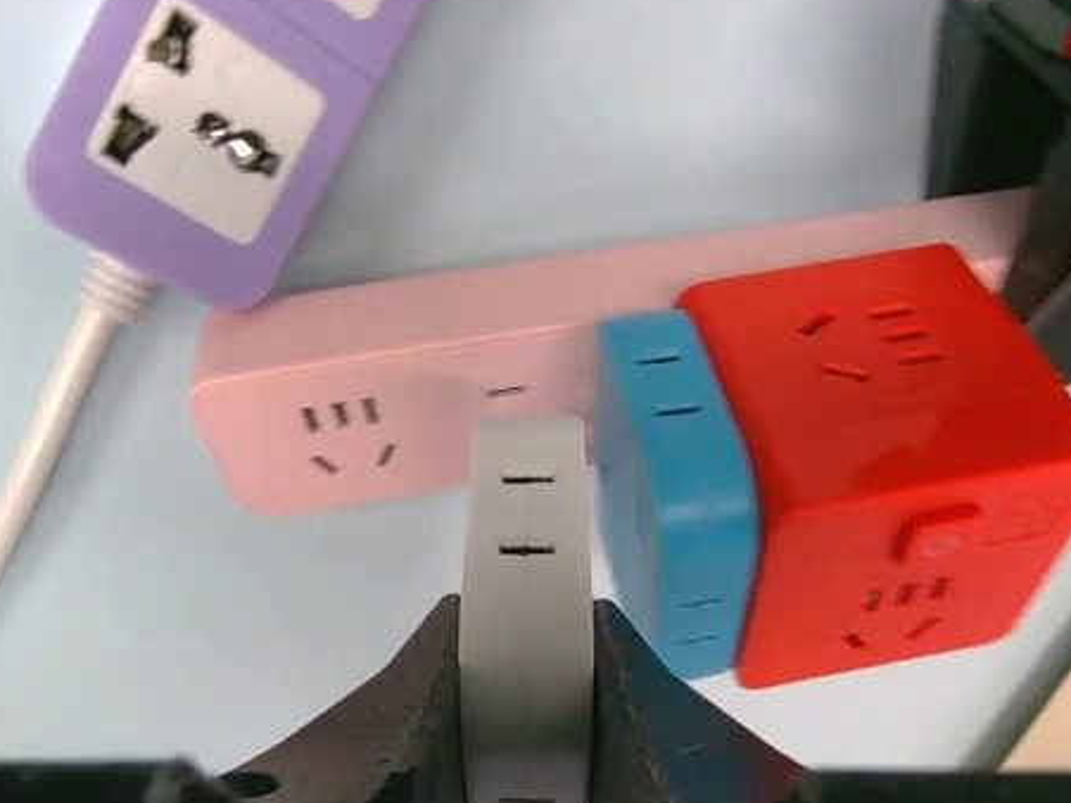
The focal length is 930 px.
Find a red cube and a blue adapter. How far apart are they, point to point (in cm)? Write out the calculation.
Red cube: at (875, 457), depth: about 14.8 cm
Blue adapter: at (673, 481), depth: about 15.0 cm
Gap in the image plane: about 3.2 cm
Depth gap = 15.0 - 14.8 = 0.2 cm
Distance = sqrt(gap in the image plane^2 + depth gap^2) = sqrt(3.2^2 + 0.2^2) = 3.2 cm
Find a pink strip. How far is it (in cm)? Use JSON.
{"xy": [352, 409], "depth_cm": 18.4}
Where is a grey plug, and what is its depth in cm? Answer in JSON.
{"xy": [530, 492], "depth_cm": 12.8}
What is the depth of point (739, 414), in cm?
15.7
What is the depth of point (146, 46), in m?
0.149
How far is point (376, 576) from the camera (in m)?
0.266
